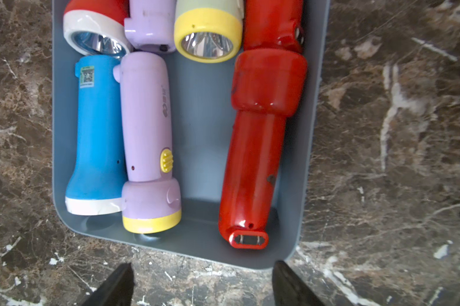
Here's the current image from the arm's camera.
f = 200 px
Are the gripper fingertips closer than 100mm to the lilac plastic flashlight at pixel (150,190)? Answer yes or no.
yes
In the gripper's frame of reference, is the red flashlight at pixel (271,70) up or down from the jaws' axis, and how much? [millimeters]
80mm up
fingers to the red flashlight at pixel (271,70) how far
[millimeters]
approximately 112mm
